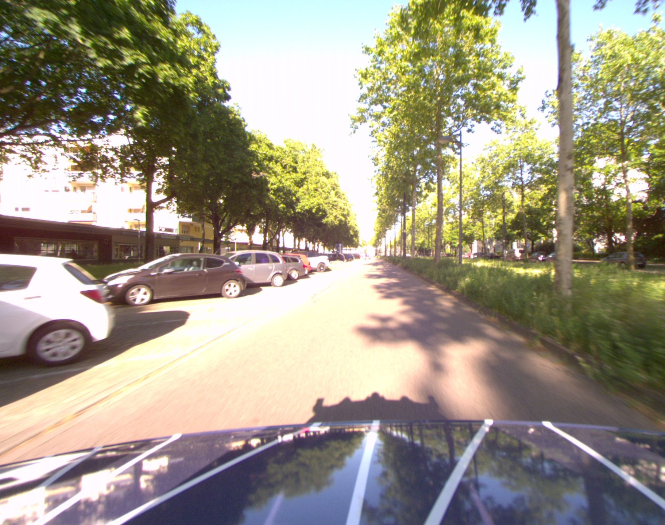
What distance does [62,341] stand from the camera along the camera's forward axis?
5061 millimetres

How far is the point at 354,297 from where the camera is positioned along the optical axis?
40.8 ft

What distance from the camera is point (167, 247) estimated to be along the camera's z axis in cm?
4541

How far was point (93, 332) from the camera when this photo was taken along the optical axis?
5288 mm

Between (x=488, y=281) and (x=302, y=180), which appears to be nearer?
(x=488, y=281)

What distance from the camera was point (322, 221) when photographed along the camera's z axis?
46.6 m

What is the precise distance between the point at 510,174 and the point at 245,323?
30319 mm

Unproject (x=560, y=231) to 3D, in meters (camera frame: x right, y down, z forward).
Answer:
(4.35, -0.59, 5.74)

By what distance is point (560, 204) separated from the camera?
5761mm

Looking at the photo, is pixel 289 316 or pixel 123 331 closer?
pixel 123 331

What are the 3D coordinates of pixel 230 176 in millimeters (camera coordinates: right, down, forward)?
(-5088, -4448, 17968)

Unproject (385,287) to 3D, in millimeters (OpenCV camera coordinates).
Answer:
(2566, 1139, 15159)

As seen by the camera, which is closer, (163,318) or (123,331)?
(123,331)

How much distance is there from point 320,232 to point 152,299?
35384mm

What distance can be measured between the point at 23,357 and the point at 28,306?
694mm

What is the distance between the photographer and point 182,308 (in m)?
10.4

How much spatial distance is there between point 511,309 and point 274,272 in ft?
34.7

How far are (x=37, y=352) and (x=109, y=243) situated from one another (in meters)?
35.5

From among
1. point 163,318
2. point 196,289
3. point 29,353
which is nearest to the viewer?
point 29,353

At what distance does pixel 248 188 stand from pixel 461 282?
13810mm

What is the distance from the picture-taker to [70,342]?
511cm

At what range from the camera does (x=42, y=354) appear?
4.97 m

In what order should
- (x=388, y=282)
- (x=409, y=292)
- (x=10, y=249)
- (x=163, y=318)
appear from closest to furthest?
(x=163, y=318), (x=409, y=292), (x=388, y=282), (x=10, y=249)
